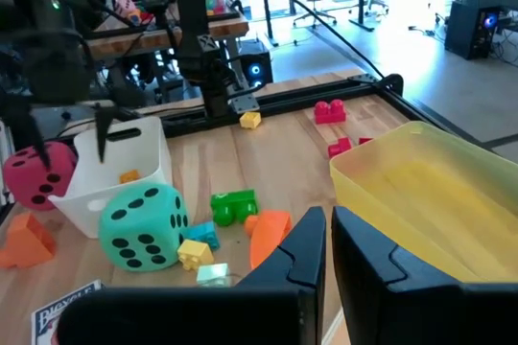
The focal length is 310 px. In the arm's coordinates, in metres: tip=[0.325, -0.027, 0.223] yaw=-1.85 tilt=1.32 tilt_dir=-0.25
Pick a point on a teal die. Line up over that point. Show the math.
Teal die: at (144, 217)
Spot straight below the gripper: below the image
Gap right in the image ~ -0.209 m
Gap up in the image ~ 0.177 m
Image right, in the arm's axes = (cos(yaw), sin(yaw)) = (cos(-1.85), sin(-1.85)) = (-0.276, -0.961)
Image up, in the arm's axes = (-sin(yaw), cos(yaw)) = (0.961, -0.276)
Move = gap right * image right + gap up * image up = -0.209 * (-0.276, -0.961) + 0.177 * (0.961, -0.276) = (0.228, 0.152) m
Target = tip + move = (0.325, -0.027) + (0.228, 0.152) = (0.553, 0.125) m
Distance to move = sqrt(0.228**2 + 0.152**2) = 0.274 m
Already lined up (within 0.02 m)? 0.274 >= 0.02, so no
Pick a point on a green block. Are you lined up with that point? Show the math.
Green block: at (233, 205)
Spot straight below the gripper: below the image
Gap right in the image ~ -0.132 m
Gap up in the image ~ 0.246 m
Image right, in the arm's axes = (cos(yaw), sin(yaw)) = (cos(-1.85), sin(-1.85)) = (-0.276, -0.961)
Image up, in the arm's axes = (-sin(yaw), cos(yaw)) = (0.961, -0.276)
Move = gap right * image right + gap up * image up = -0.132 * (-0.276, -0.961) + 0.246 * (0.961, -0.276) = (0.273, 0.059) m
Target = tip + move = (0.325, -0.027) + (0.273, 0.059) = (0.598, 0.032) m
Distance to move = sqrt(0.273**2 + 0.059**2) = 0.279 m
Lined up (within 0.02 m)? 0.279 >= 0.02, so no
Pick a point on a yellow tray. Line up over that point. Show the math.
Yellow tray: at (482, 217)
Spot straight below the gripper: below the image
Gap right in the image ~ 0.202 m
Gap up in the image ~ 0.224 m
Image right, in the arm's axes = (cos(yaw), sin(yaw)) = (cos(-1.85), sin(-1.85)) = (-0.276, -0.961)
Image up, in the arm's axes = (-sin(yaw), cos(yaw)) = (0.961, -0.276)
Move = gap right * image right + gap up * image up = 0.202 * (-0.276, -0.961) + 0.224 * (0.961, -0.276) = (0.160, -0.256) m
Target = tip + move = (0.325, -0.027) + (0.160, -0.256) = (0.485, -0.283) m
Distance to move = sqrt(0.160**2 + (-0.256)**2) = 0.302 m
Already lined up (within 0.02 m)? 0.302 >= 0.02, so no
